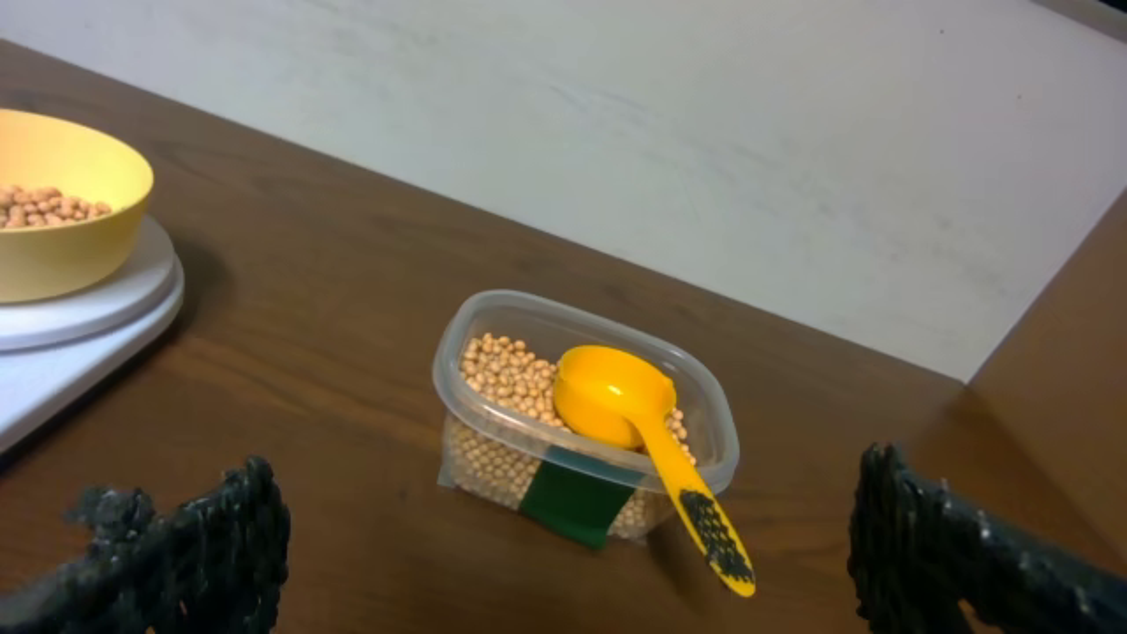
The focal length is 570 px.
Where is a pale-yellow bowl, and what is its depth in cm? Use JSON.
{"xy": [60, 155], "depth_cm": 30.1}
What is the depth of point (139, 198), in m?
0.272
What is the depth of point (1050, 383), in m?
0.608
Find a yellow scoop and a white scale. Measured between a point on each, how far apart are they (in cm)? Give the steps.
Yellow scoop: at (611, 393), depth ≈ 30.8 cm
White scale: at (73, 335), depth ≈ 25.7 cm
Offset in the image plane ≈ 25.2 cm
Depth offset = 30.8 − 25.7 = 5.1 cm
Distance = √(offset in the image plane² + depth offset²) = √(25.2² + 5.1²) = 25.7 cm
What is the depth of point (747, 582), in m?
0.214
